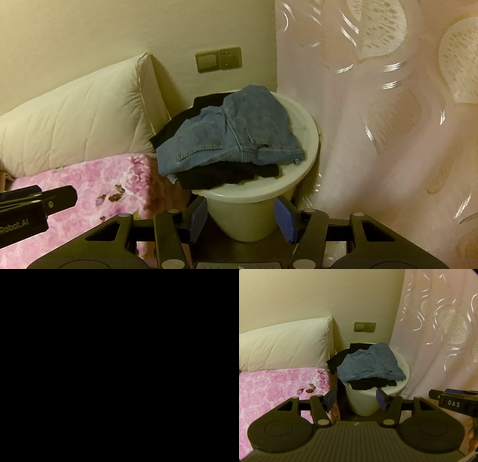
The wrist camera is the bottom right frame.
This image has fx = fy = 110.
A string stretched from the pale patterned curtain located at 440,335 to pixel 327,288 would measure 29.8 in.
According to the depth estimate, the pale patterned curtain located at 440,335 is 17.4 in from the camera.
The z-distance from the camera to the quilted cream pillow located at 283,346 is 23.5 in.
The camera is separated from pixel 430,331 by 20.1 in.
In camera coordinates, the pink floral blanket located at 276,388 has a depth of 22.3 in.
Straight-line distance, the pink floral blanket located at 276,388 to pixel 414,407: 29.7 in.
